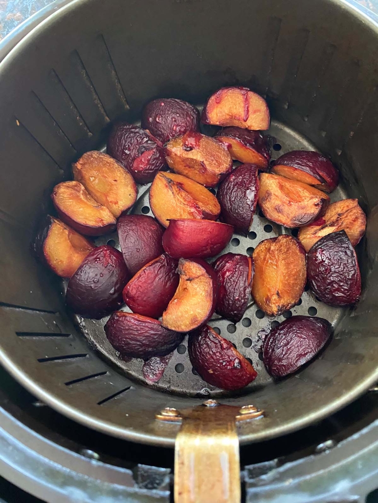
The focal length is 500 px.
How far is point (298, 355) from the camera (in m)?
0.283
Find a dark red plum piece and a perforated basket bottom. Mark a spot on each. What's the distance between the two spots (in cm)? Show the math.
Dark red plum piece: at (140, 336), depth ≈ 28.4 cm
Perforated basket bottom: at (229, 330), depth ≈ 31.2 cm
Difference in the image plane ≈ 5.3 cm
Depth difference = 31.2 - 28.4 = 2.8 cm
Distance = √(difference in the image plane² + depth difference²) = √(5.3² + 2.8²) = 6.0 cm
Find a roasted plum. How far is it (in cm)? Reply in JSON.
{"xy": [278, 273], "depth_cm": 29.6}
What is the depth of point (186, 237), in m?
0.279
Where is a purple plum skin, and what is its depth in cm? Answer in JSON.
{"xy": [334, 270], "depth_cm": 29.0}
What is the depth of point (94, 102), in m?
0.316
